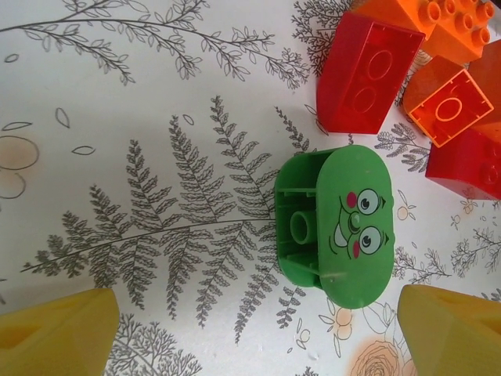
Would lifting the red brick @ (364, 72) straight up in the picture leave it on the right side of the image?

yes

Of two statements, 'the red brick @ (364, 72) is left of the centre' and 'the red brick @ (364, 72) is right of the centre', which is true, the first or the second?

the second

